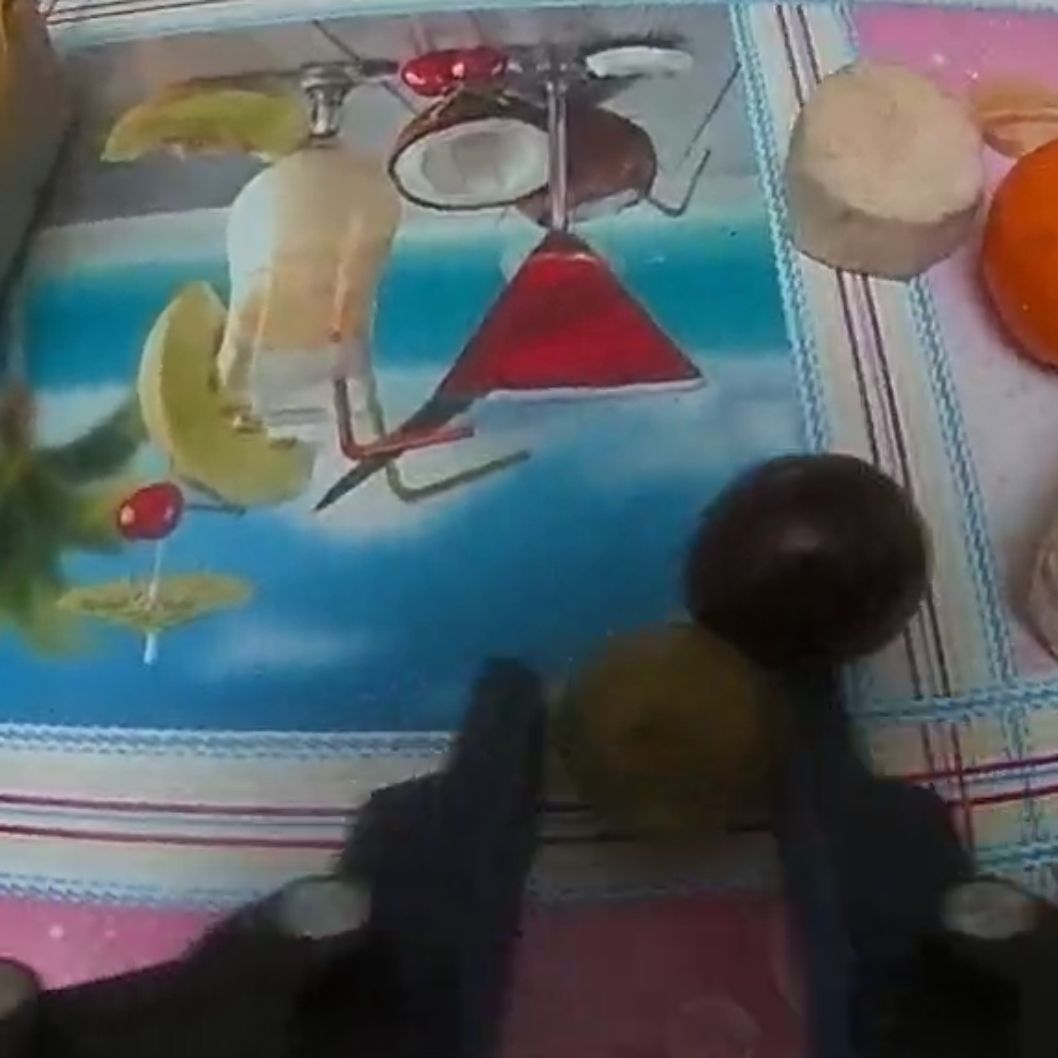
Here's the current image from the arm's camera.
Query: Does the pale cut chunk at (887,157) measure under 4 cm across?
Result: Yes
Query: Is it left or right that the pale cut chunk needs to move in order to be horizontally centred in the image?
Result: left
